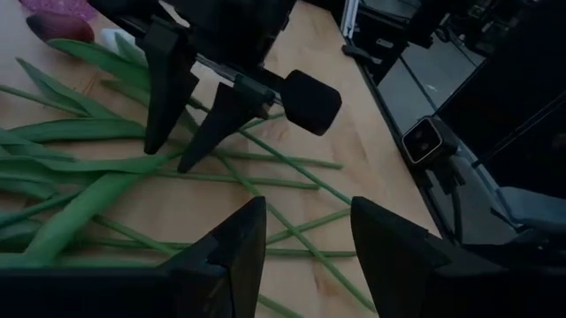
If this photo were printed as a transparency, would the leaf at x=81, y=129 appear on the left or right when viewed face-up? Left
For someone facing the lens head-on, which arm, right or left, could reach the leaf without crossing their body? Right
